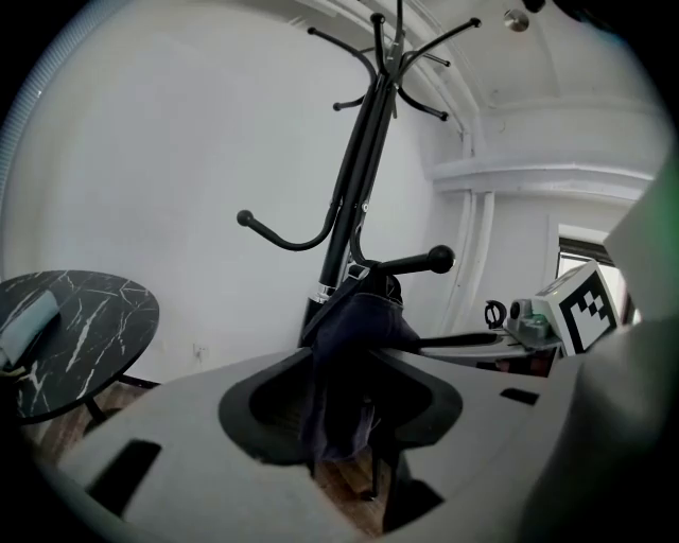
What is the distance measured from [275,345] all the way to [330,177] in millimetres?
1017

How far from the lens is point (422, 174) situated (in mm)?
1231

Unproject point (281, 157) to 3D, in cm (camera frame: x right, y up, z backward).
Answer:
(-29.1, 56.2, -67.4)

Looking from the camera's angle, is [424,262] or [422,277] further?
[422,277]

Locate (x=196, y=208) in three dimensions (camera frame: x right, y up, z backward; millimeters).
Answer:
(-628, 272, -537)

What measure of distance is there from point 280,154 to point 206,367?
120.0cm

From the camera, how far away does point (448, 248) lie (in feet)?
0.338

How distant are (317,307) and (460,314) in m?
1.385

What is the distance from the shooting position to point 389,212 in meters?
1.105

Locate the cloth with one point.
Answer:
(355, 361)

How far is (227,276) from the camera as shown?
2.181ft

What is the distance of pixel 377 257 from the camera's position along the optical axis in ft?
3.675

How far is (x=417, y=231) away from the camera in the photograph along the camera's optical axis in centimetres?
132.5

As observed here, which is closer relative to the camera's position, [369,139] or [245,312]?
[369,139]

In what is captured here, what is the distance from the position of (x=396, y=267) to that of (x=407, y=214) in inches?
50.57

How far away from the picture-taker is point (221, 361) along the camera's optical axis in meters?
0.693

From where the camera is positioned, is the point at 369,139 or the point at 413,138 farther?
the point at 413,138

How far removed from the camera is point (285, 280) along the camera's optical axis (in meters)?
0.820
